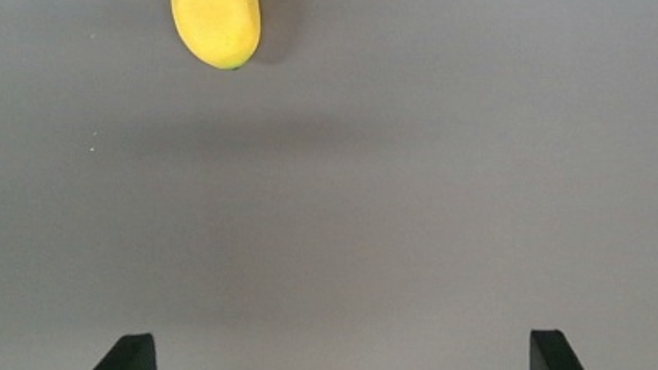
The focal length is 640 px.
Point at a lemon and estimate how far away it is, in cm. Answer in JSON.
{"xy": [215, 7], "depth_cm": 45.1}
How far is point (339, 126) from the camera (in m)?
0.530
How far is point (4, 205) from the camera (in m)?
0.556
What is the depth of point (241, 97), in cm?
52.5
